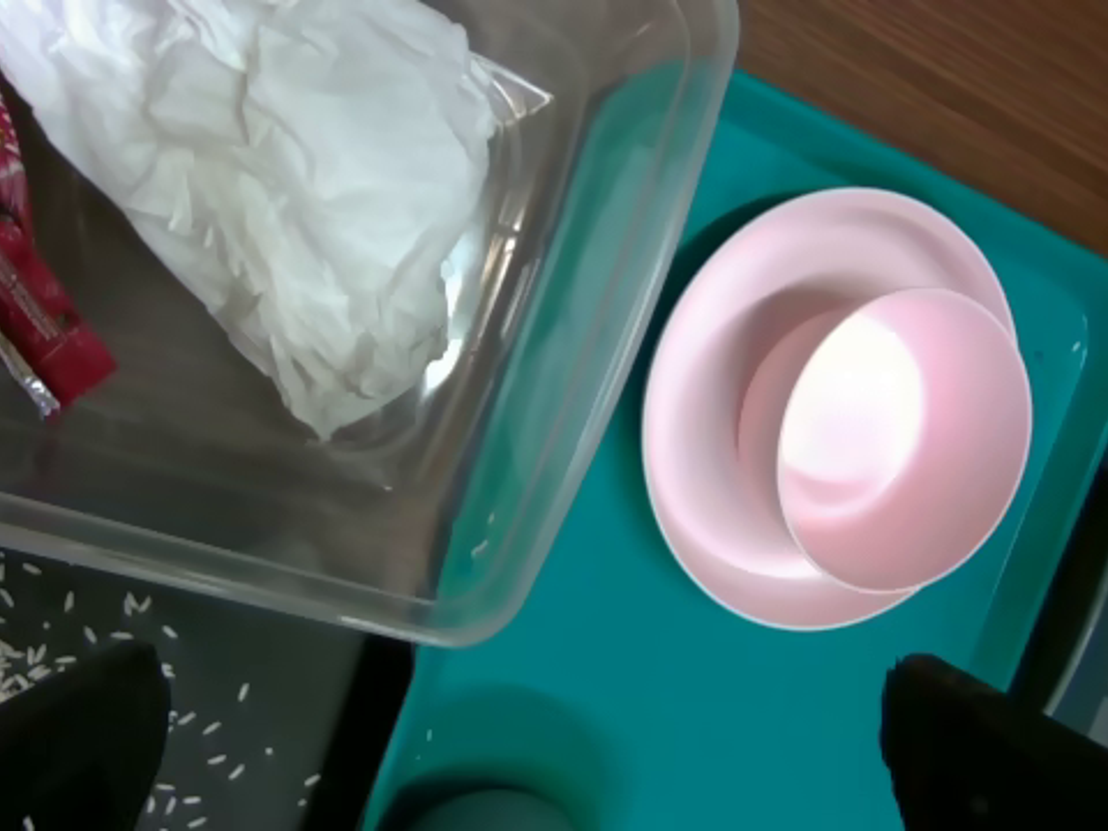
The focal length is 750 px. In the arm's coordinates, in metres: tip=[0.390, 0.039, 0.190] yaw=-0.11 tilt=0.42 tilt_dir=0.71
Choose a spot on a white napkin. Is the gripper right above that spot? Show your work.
White napkin: at (278, 125)
Going straight down, the gripper lands at: (376, 431)
Offset right in the picture ≈ -0.029 m
Offset up in the picture ≈ 0.097 m
Picture right, in the arm's axes = (cos(yaw), sin(yaw)) = (cos(-0.11), sin(-0.11)) = (0.994, -0.110)
Picture up, in the arm's axes = (-sin(yaw), cos(yaw)) = (0.110, 0.994)
Move = offset right · picture right + offset up · picture up = -0.029 · (0.994, -0.110) + 0.097 · (0.110, 0.994) = (-0.018, 0.100) m
Goal = tip + move = (0.390, 0.039) + (-0.018, 0.100) = (0.372, 0.139) m
Distance to move = √((-0.018)² + 0.100²) = 0.102 m
Lined up (within 0.02 m)? 0.102 ≥ 0.02, so no
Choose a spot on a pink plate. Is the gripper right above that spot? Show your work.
Pink plate: at (852, 243)
Going straight down, the gripper lands at: (376, 431)
Offset right in the picture ≈ 0.200 m
Offset up in the picture ≈ 0.073 m
Picture right, in the arm's axes = (cos(yaw), sin(yaw)) = (cos(-0.11), sin(-0.11)) = (0.994, -0.110)
Picture up, in the arm's axes = (-sin(yaw), cos(yaw)) = (0.110, 0.994)
Move = offset right · picture right + offset up · picture up = 0.200 · (0.994, -0.110) + 0.073 · (0.110, 0.994) = (0.207, 0.051) m
Goal = tip + move = (0.390, 0.039) + (0.207, 0.051) = (0.597, 0.090) m
Distance to move = √(0.207² + 0.051²) = 0.213 m
Lined up (within 0.02 m)? 0.213 ≥ 0.02, so no
